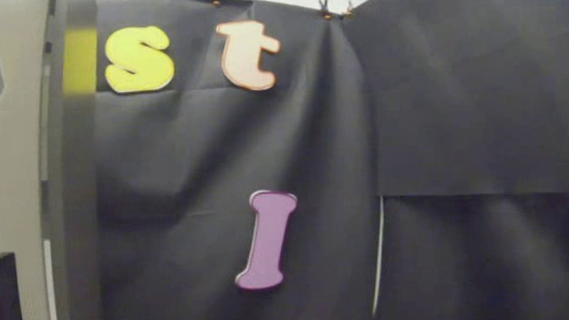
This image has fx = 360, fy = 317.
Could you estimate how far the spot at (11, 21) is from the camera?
19.2 cm

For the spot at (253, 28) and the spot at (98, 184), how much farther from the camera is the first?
26.7 cm

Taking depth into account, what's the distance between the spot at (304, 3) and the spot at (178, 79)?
60.0 cm

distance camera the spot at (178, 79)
93.1 cm

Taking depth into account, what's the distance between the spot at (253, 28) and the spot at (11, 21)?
93.0 cm

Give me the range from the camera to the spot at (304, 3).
115.4 cm

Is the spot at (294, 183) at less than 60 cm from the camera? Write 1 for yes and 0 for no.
0

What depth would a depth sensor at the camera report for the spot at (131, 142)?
84.4 cm

